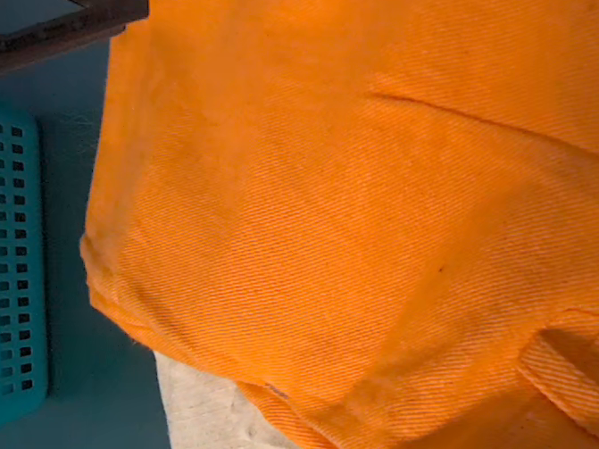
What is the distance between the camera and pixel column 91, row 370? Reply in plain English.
Depth: 40.0 centimetres.

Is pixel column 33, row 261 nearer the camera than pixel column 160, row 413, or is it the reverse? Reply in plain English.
Going with pixel column 160, row 413.

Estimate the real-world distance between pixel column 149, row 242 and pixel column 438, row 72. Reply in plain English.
About 15.8 centimetres apart.

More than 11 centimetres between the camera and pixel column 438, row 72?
yes

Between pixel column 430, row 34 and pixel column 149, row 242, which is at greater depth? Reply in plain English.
Looks like pixel column 149, row 242.

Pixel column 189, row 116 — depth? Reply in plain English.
The camera is 28.6 centimetres from pixel column 189, row 116.

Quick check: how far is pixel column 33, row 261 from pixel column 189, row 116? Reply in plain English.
~20.9 centimetres

